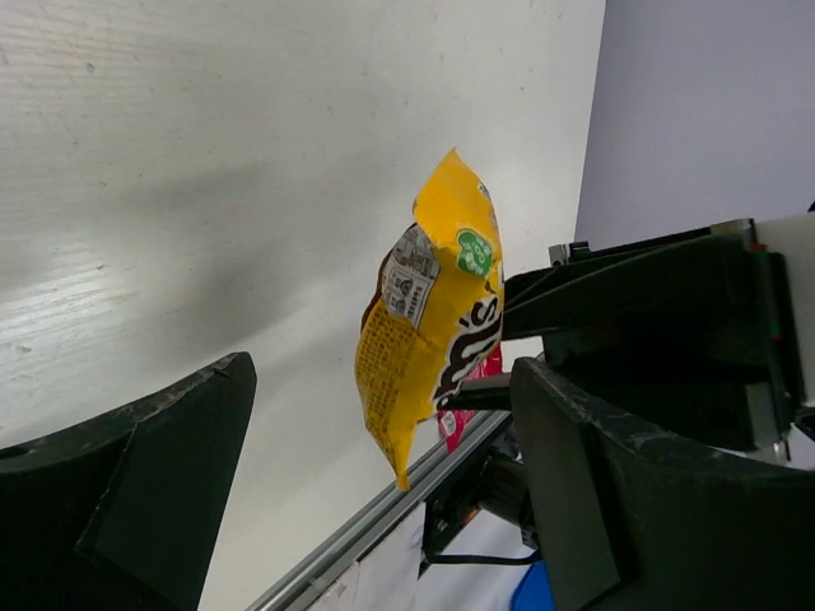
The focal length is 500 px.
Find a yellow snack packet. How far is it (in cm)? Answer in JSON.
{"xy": [431, 321], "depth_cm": 15.7}
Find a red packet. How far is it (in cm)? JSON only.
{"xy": [451, 420], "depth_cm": 45.9}
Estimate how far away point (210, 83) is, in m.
0.20
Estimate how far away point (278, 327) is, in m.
0.27
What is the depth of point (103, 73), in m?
0.17
